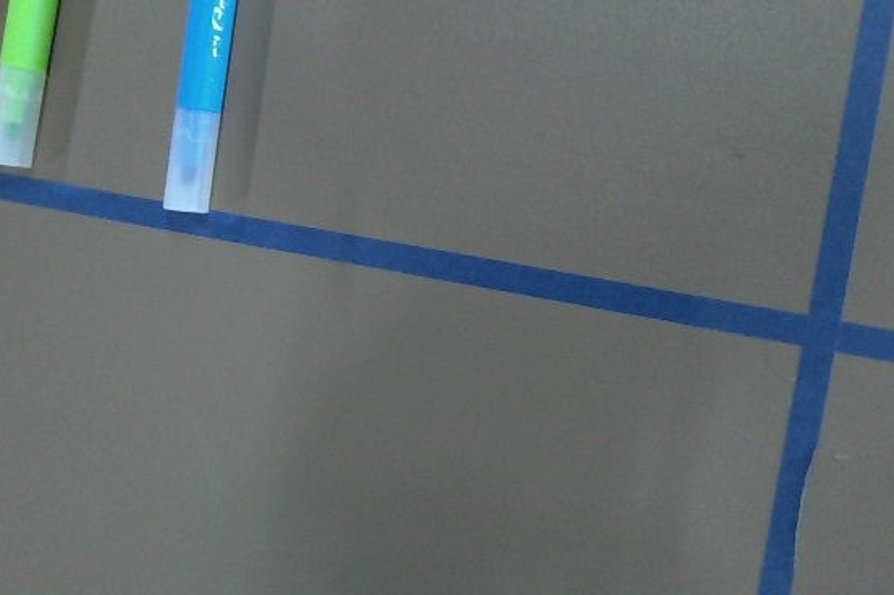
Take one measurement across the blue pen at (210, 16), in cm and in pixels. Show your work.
True size: about 1.4 cm
Edge pixels: (189, 14), (232, 20)
Apparent size = sqrt((232 - 189)^2 + (20 - 14)^2) = 43 px
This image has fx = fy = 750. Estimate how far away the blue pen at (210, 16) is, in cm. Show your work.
Depth = focal length * true size / apparent size = 750 * 1.4 / 43 = 24.4 cm
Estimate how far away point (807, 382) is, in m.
0.238
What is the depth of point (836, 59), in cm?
23.7
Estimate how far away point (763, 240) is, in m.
0.240
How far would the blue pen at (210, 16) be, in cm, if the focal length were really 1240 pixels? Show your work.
Depth = focal length * true size / apparent size = 1240 * 1.4 / 43 = 40.4 cm
